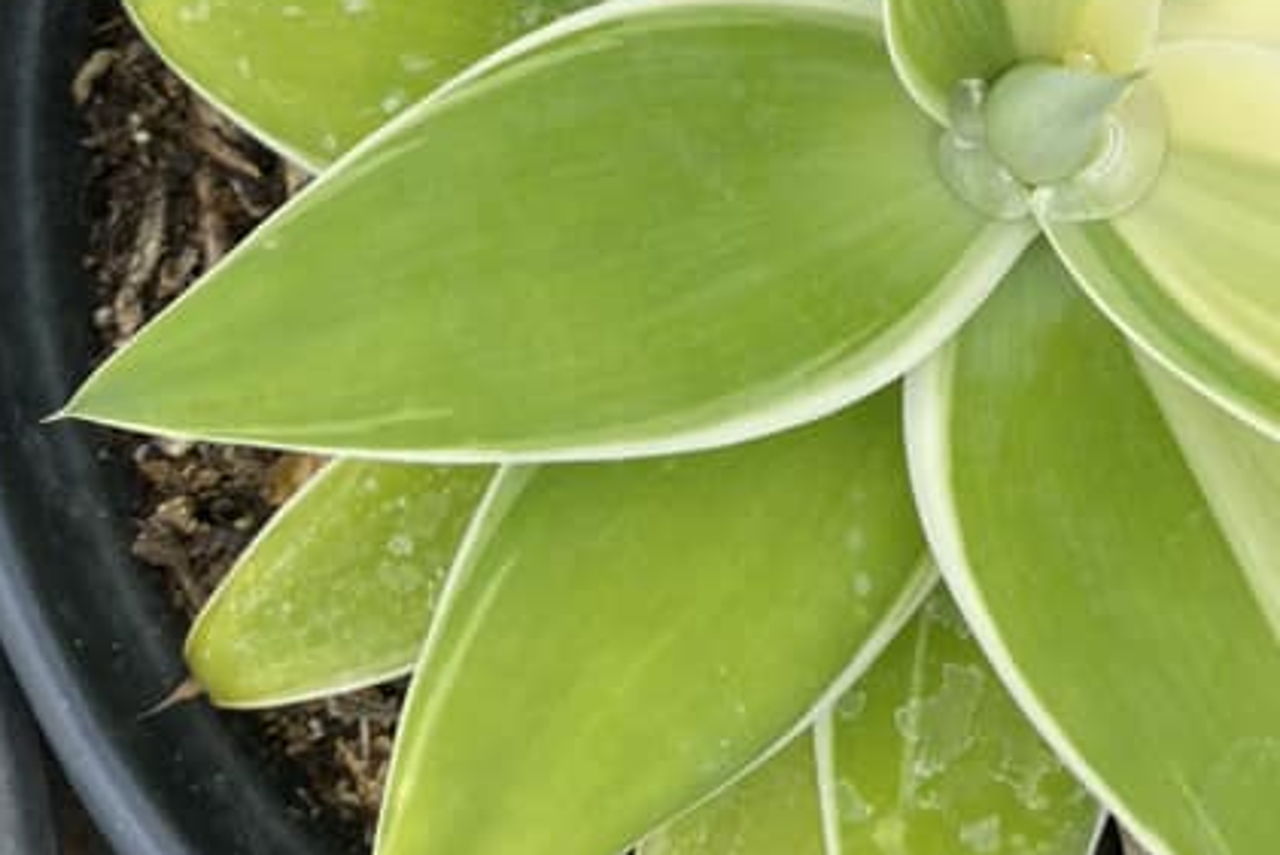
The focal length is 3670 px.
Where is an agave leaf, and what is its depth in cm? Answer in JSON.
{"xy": [591, 254], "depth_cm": 52.0}
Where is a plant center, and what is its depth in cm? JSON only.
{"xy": [1053, 141], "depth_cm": 50.9}
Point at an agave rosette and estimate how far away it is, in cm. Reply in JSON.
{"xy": [1035, 153], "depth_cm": 51.3}
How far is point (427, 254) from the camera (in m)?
0.508
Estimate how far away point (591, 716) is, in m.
0.544
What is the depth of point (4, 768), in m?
0.737
